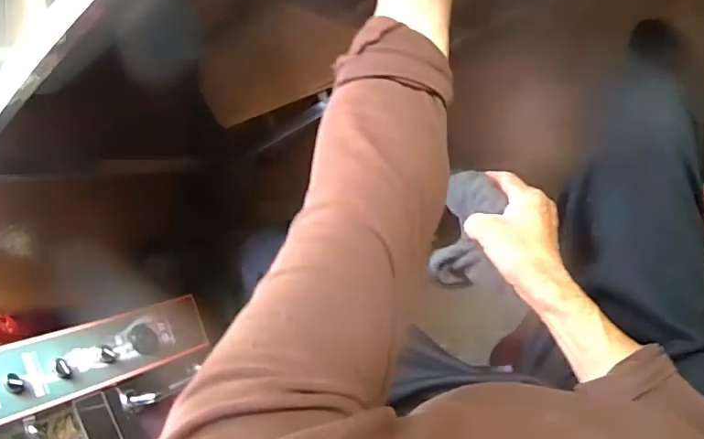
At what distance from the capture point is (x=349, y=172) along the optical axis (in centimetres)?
32.1

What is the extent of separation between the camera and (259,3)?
3.305 feet

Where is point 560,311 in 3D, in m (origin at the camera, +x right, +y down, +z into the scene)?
(0.162, 0.078, 0.428)

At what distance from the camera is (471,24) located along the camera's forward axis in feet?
3.099

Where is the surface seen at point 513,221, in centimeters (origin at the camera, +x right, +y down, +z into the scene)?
(13.6, 0.3, 46.5)

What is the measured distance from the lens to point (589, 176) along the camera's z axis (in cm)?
44.6

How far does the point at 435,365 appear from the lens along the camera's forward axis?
0.551m

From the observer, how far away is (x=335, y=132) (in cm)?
35.3

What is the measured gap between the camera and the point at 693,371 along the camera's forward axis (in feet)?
1.271

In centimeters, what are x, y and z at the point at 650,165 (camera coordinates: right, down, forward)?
(23.4, -3.8, 40.0)

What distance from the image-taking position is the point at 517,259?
450mm

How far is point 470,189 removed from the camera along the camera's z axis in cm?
50.8
